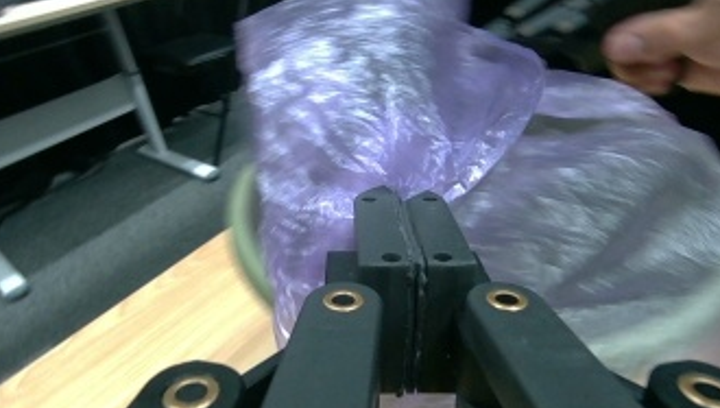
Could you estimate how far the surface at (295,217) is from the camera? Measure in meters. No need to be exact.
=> 0.13 m.
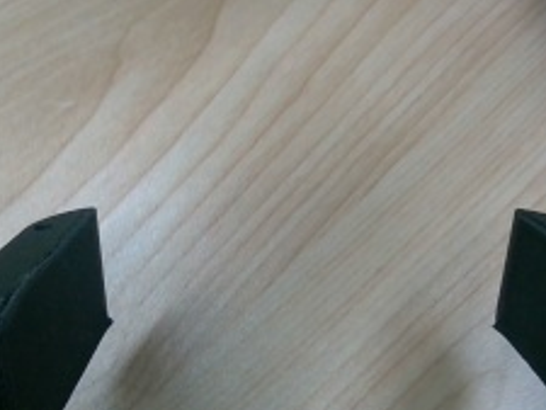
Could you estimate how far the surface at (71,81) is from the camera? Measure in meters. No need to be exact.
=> 0.15 m.
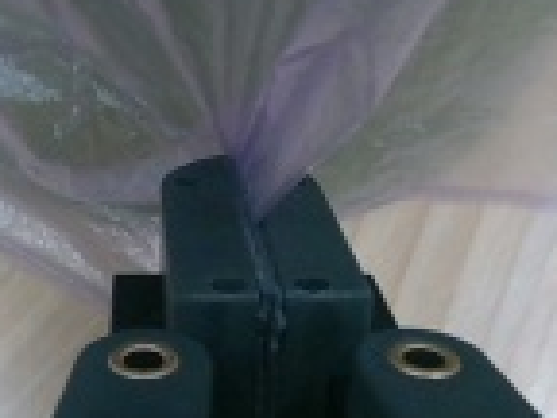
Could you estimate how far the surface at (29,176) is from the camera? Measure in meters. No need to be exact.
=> 0.16 m.
